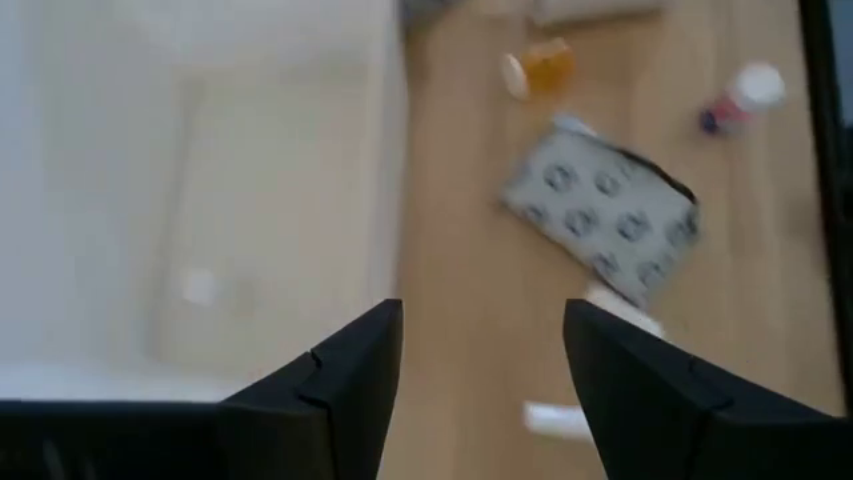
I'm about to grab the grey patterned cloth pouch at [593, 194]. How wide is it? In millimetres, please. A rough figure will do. 114 millimetres
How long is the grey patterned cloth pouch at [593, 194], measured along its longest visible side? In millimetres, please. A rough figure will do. 176 millimetres
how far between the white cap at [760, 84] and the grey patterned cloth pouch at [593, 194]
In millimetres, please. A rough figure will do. 183 millimetres
